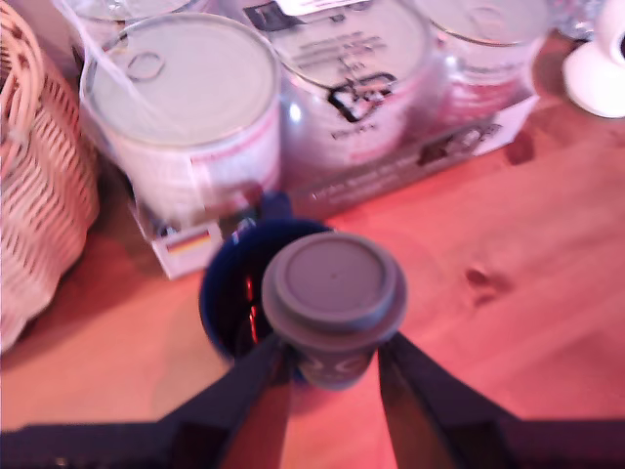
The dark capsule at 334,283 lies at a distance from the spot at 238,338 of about 17.9 cm.
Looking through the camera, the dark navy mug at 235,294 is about 25.0 cm away.
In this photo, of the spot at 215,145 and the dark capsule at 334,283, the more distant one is the spot at 215,145.
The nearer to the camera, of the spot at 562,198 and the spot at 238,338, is the spot at 238,338.
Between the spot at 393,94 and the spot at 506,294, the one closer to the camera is the spot at 393,94.
